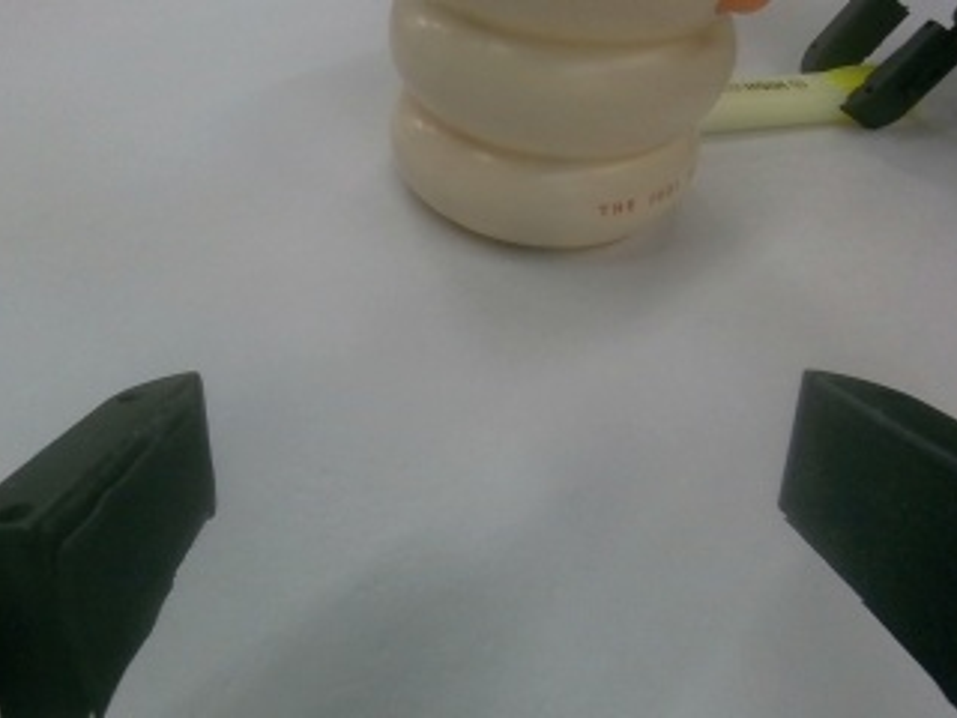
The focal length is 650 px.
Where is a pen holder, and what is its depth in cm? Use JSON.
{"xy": [563, 91], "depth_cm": 16.4}
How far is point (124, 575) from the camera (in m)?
0.070
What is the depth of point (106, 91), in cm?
26.3
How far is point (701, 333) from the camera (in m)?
0.189
